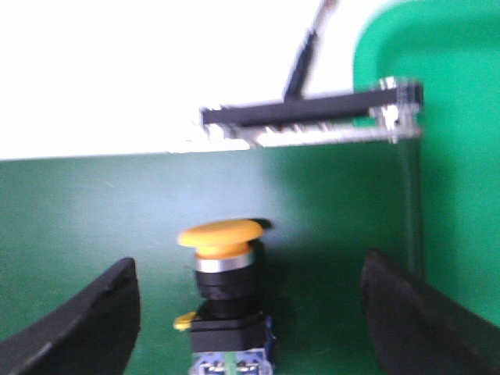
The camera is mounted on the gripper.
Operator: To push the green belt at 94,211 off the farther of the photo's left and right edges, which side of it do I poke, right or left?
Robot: left
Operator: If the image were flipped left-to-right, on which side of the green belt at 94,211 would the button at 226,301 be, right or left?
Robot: left
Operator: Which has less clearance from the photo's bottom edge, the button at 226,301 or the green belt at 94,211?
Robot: the button
